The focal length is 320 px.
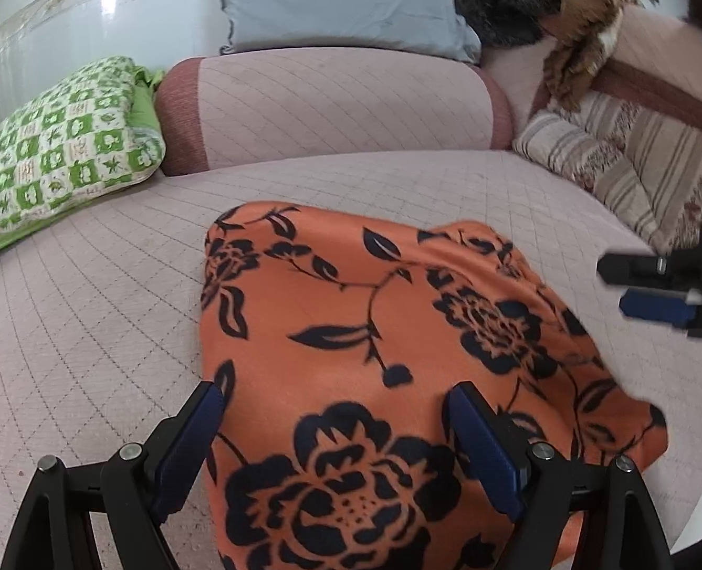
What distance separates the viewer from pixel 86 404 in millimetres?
152

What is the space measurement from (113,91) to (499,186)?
64.4cm

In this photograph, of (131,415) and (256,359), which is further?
(131,415)

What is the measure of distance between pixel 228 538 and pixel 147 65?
3.049 feet

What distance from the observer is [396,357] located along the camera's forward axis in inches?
5.17

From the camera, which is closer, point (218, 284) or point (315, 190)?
point (218, 284)

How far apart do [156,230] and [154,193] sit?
0.139m

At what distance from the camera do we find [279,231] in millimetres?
209

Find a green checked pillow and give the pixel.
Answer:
(42, 168)

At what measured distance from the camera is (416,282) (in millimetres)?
173

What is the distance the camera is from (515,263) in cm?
21.5

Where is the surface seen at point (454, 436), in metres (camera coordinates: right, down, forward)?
(0.040, 0.057, 0.108)

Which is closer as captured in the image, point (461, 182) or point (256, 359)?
point (256, 359)

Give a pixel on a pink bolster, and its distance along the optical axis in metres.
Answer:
[331,105], 0.526 metres

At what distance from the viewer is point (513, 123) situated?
0.673 m

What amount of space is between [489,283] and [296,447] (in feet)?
0.484

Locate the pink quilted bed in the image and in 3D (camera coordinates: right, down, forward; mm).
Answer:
[73, 331], at (-236, 37, 197)

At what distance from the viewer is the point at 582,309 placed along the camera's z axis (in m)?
0.255

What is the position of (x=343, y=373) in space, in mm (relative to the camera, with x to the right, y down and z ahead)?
(-3, 35, 123)

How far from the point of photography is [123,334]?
20.3 cm
